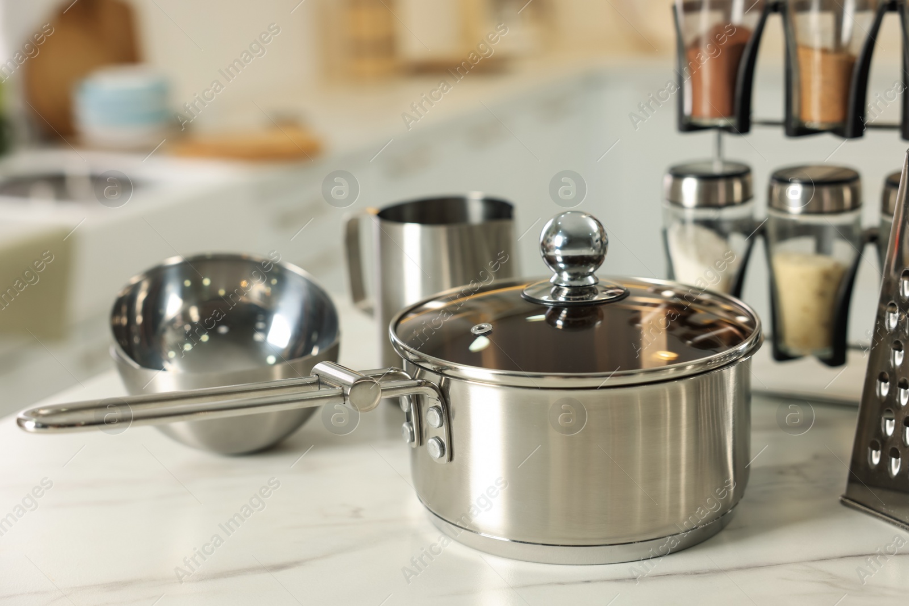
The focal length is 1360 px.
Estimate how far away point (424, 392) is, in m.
0.614
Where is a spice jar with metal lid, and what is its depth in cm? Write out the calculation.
Location: (813, 258)
Edges: (809, 354), (816, 165)
Size in pixels = sqrt((816 - 809)^2 + (354 - 165)^2) = 189 px
Real size ≈ 10.5 cm
Distance from the camera = focal length * real size / size in pixels = 1360 * 10.5 / 189 = 75.6 cm
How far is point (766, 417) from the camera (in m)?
0.753
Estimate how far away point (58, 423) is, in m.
0.548
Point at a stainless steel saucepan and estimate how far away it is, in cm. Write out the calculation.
Location: (543, 408)
Edges: (25, 413), (745, 413)
Size in pixels = 745 - 25 = 720 px
Real size ≈ 31.9 cm
Distance from the camera = focal length * real size / size in pixels = 1360 * 31.9 / 720 = 60.3 cm
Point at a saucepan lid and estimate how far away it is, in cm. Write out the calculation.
Location: (575, 322)
Edges: (392, 325), (757, 322)
Size in pixels = sqrt((757 - 392)^2 + (325 - 322)^2) = 365 px
Real size ≈ 16.8 cm
Distance from the camera = focal length * real size / size in pixels = 1360 * 16.8 / 365 = 62.6 cm
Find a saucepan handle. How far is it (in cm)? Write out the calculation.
Location: (227, 400)
Edges: (17, 422), (421, 383)
Size in pixels = sqrt((421 - 17)^2 + (422 - 383)^2) = 406 px
Real size ≈ 17.2 cm
Distance from the camera = focal length * real size / size in pixels = 1360 * 17.2 / 406 = 57.6 cm
